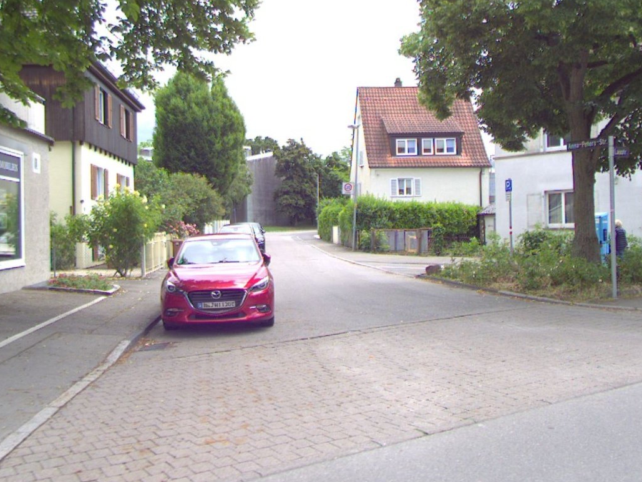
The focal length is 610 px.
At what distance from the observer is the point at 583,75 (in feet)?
56.3

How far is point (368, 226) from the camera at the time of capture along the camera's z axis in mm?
30399

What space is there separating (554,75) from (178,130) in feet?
91.7

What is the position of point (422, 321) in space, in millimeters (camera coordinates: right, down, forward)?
(1542, 1190, 9759)

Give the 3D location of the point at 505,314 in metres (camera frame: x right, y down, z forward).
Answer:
(3.01, 1.16, 10.56)

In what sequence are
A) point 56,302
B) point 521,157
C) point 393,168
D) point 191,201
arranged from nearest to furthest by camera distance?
point 56,302 → point 521,157 → point 191,201 → point 393,168

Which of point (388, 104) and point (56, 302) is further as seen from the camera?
point (388, 104)

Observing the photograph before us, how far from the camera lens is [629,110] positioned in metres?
13.1

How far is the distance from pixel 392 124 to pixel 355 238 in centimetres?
1512

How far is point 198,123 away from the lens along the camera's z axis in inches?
1512

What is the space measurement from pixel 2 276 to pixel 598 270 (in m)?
12.0

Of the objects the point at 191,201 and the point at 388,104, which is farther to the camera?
the point at 388,104

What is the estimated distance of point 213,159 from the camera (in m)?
39.5

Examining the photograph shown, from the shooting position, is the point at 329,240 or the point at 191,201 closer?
the point at 191,201

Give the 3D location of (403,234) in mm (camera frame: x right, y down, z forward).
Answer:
(4238, -346, 32434)

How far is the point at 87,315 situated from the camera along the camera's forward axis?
987 cm

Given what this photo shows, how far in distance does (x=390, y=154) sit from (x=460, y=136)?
5.51 m

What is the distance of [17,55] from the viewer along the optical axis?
862 centimetres

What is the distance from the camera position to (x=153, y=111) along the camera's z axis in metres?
41.0

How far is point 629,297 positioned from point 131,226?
490 inches

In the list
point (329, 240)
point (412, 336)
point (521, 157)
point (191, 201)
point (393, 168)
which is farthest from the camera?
point (393, 168)

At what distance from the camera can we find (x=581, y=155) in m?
14.2

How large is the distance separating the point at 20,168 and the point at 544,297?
1133cm
